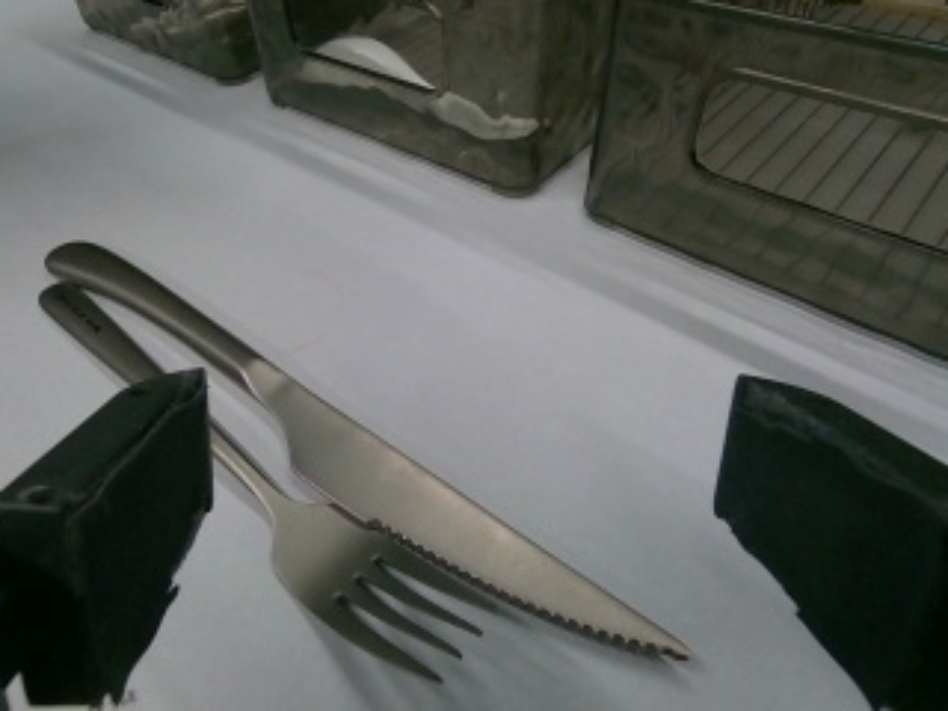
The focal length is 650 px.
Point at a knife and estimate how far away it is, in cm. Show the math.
Location: (354, 466)
Edge pixels: (336, 503), (379, 440)
Size in the image = sqrt((379 - 336)^2 + (503 - 440)^2) = 76 px
Actual size: about 2.0 cm
Distance from the camera = focal length * actual size / size in the image = 650 * 2.0 / 76 = 17.1 cm
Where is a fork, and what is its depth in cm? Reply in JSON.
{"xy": [336, 558], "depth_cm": 14.7}
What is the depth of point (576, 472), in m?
0.16
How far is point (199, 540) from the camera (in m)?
0.15
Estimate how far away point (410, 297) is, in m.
0.21
